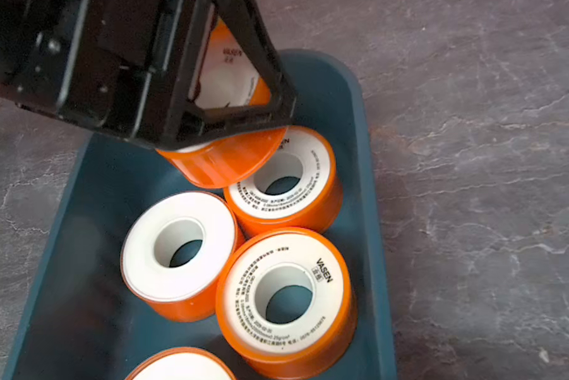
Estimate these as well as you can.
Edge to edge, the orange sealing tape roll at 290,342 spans 7 centimetres.
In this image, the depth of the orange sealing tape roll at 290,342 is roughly 20 centimetres.
